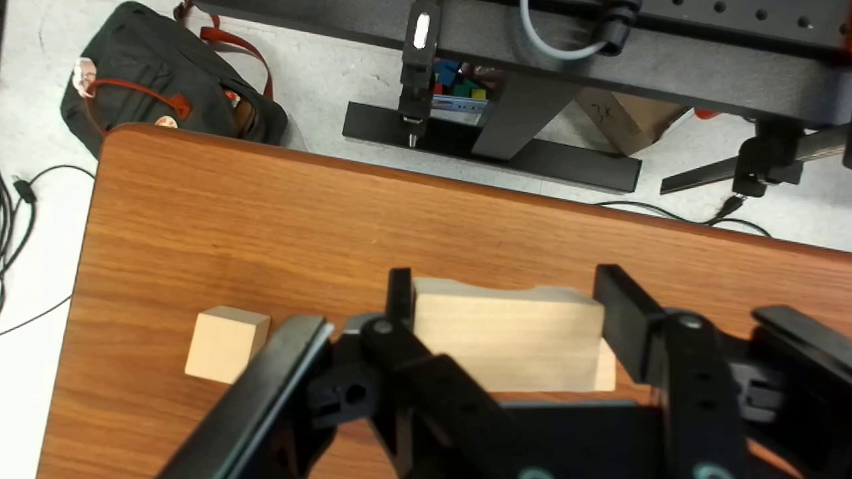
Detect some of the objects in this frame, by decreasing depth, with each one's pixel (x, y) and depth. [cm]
brown cardboard box: [631, 124], 89.6 cm
dark gray backpack: [142, 65], 84.5 cm

